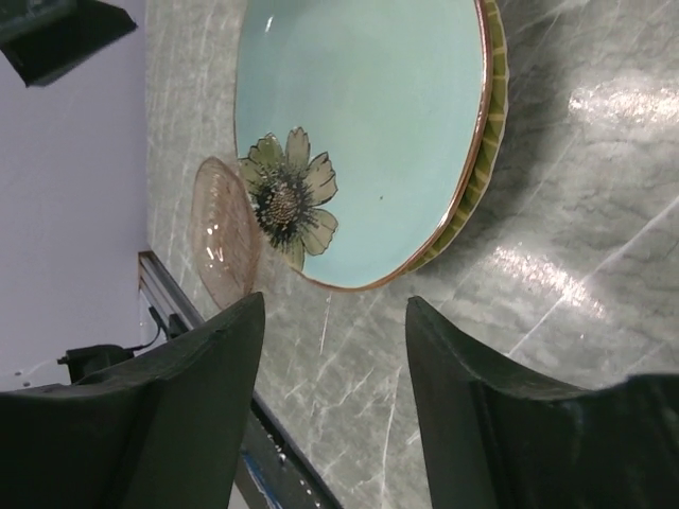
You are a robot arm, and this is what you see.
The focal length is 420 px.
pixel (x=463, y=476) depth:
7cm.
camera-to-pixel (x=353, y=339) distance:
29cm.
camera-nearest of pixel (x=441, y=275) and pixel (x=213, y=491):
Pixel (x=213, y=491).
